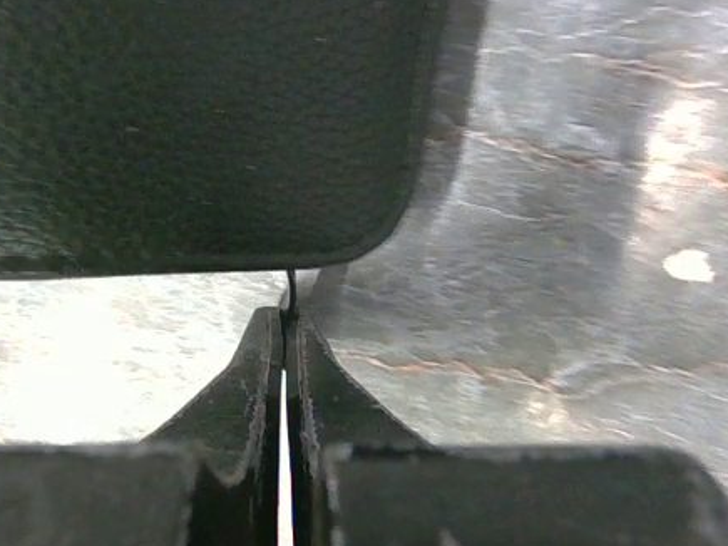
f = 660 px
Q1. I want to know how far pixel column 297, row 431 is from the camera. (Unit: meters)
A1. 0.082 m

Q2. Work out how far pixel column 643, row 381 is from the camera's viewpoint. (Unit: meters)
A2. 0.135 m

Q3. Which is further into the scene, pixel column 459, row 133 or pixel column 35, row 4?
A3. pixel column 459, row 133

Q4. Please tell me the depth of pixel column 74, row 298 as seen from the camera. (Unit: meters)
A4. 0.172 m

Q5. Which of the two, pixel column 683, row 81 or pixel column 399, row 283, is further from the camera?
A5. pixel column 399, row 283

